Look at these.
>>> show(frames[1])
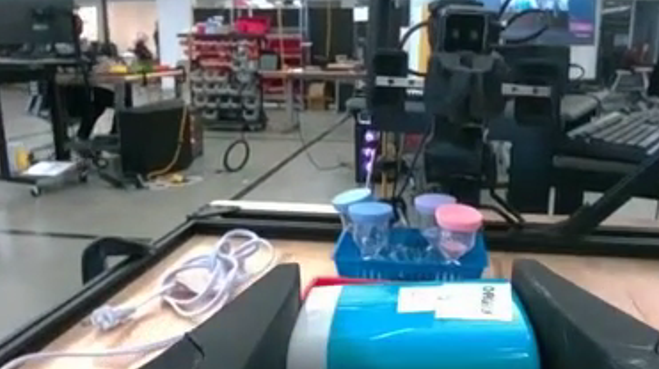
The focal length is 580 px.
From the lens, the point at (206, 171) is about four hundred sixty-two centimetres away.
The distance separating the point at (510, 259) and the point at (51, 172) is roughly four hundred two centimetres.
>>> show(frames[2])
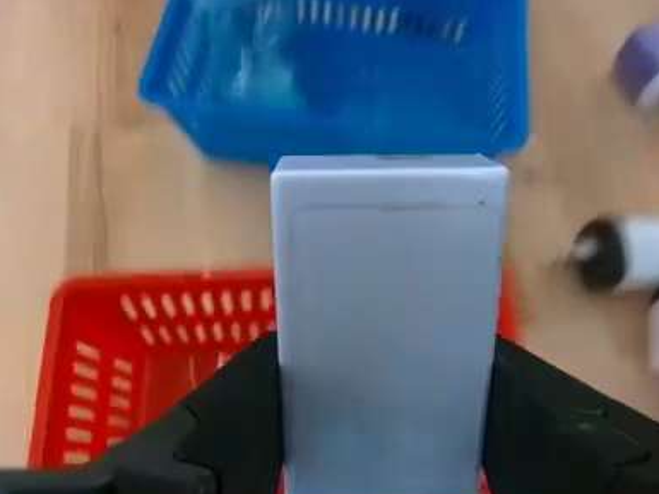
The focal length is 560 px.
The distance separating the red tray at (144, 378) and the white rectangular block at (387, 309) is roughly sixteen centimetres.
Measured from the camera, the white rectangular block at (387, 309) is nine centimetres away.
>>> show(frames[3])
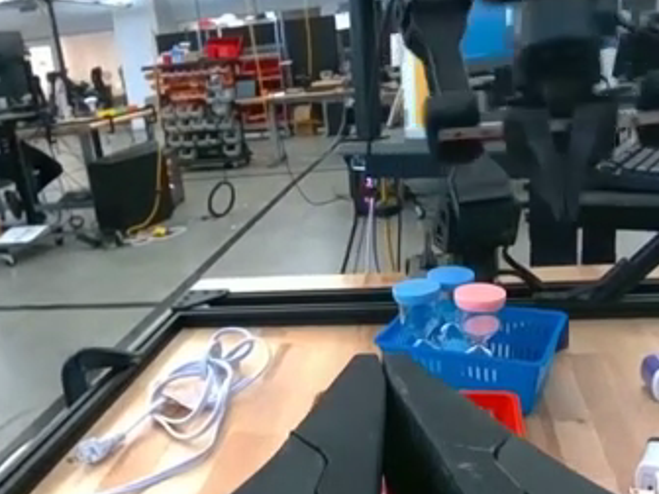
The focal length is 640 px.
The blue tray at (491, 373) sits fifty-three centimetres from the camera.
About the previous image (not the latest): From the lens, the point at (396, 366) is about nine centimetres away.
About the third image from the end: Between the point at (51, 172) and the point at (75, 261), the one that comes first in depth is the point at (75, 261).
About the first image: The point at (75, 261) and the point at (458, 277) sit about two hundred seventy-five centimetres from each other.
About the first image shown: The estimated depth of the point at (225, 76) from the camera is five hundred twenty-eight centimetres.
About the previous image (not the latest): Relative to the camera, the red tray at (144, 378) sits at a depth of twenty-one centimetres.
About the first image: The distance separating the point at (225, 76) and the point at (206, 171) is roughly one hundred nine centimetres.
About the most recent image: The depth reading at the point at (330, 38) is five hundred twenty-two centimetres.
